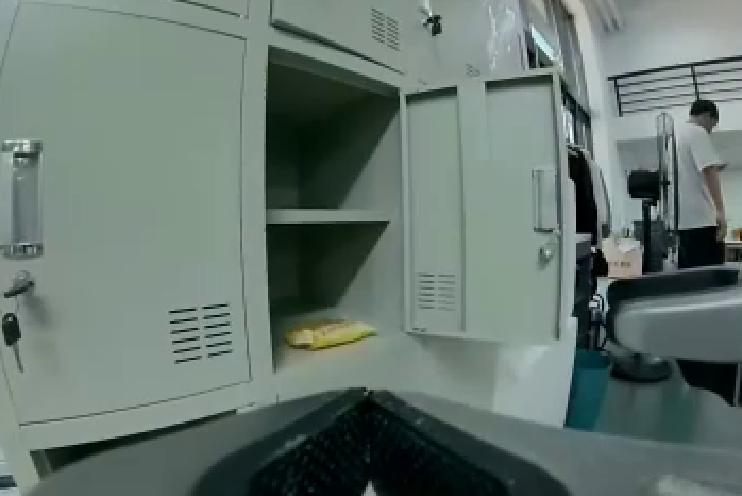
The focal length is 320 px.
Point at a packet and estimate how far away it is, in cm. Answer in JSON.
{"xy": [324, 337], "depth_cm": 45.7}
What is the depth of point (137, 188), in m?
0.278
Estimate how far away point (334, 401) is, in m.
0.097
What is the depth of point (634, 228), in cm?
364.3
